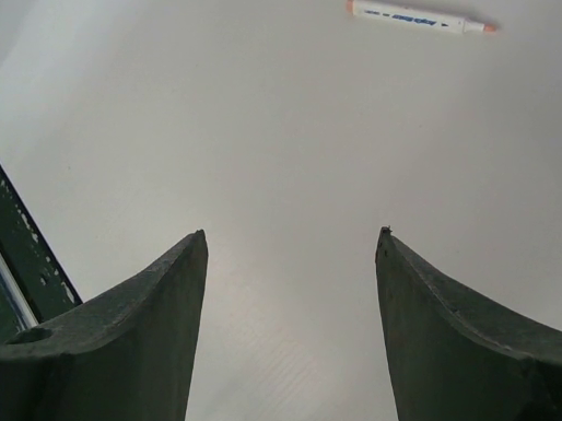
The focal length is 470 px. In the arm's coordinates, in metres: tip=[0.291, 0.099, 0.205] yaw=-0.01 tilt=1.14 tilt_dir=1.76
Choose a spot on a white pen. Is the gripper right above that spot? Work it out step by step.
White pen: at (378, 10)
Going straight down, the gripper lands at: (402, 267)
Error right in the image ≈ -0.009 m
Error up in the image ≈ 0.194 m
Image right, in the arm's axes = (cos(yaw), sin(yaw)) = (cos(-0.01), sin(-0.01)) = (1.000, -0.010)
Image up, in the arm's axes = (-sin(yaw), cos(yaw)) = (0.010, 1.000)
Move = error right × image right + error up × image up = -0.009 × (1.000, -0.010) + 0.194 × (0.010, 1.000) = (-0.007, 0.194) m
New position = tip + move = (0.291, 0.099) + (-0.007, 0.194) = (0.284, 0.293) m
Length of the move = √((-0.007)² + 0.194²) = 0.194 m
Lined up (within 0.02 m)? 0.194 ≥ 0.02, so no
